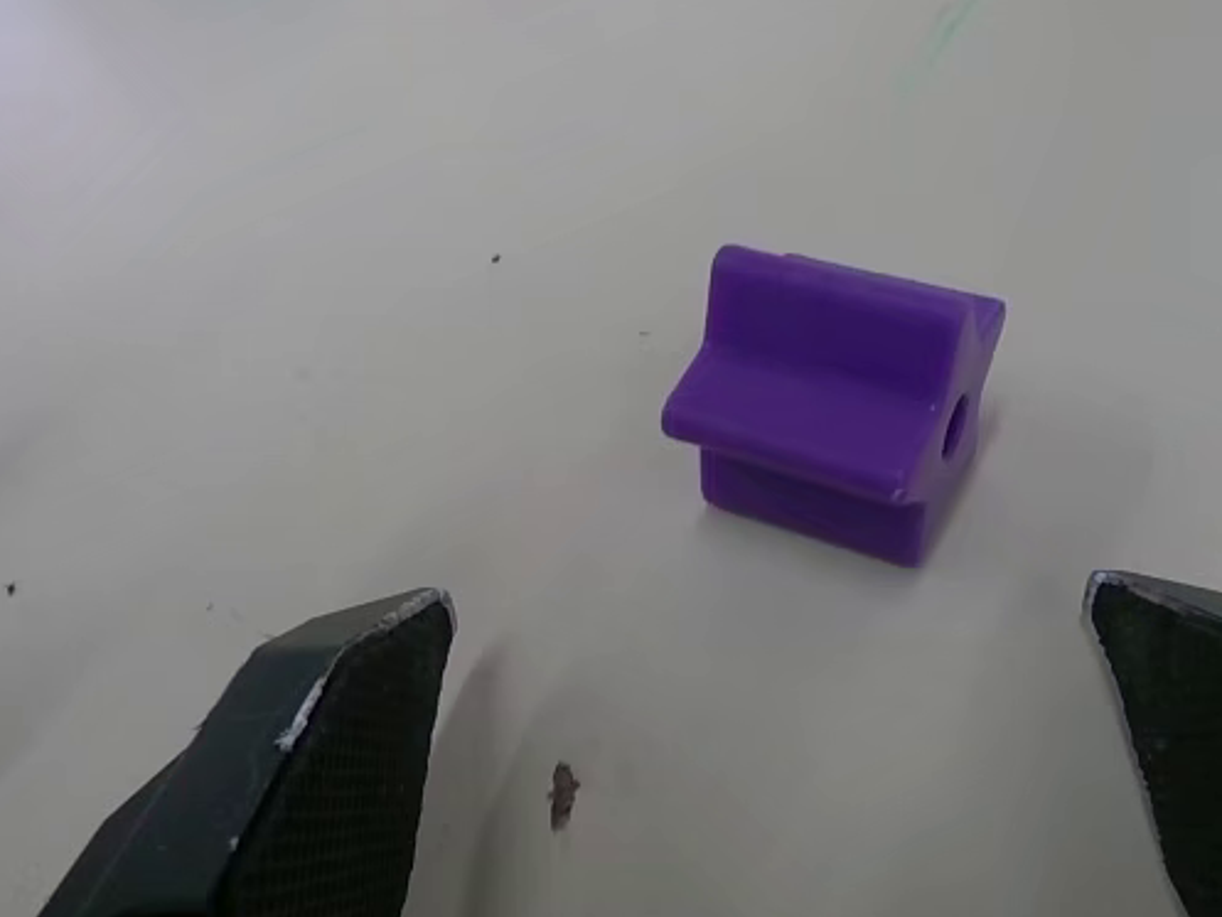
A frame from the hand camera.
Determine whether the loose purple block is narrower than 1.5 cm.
no
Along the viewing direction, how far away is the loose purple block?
10.2 cm
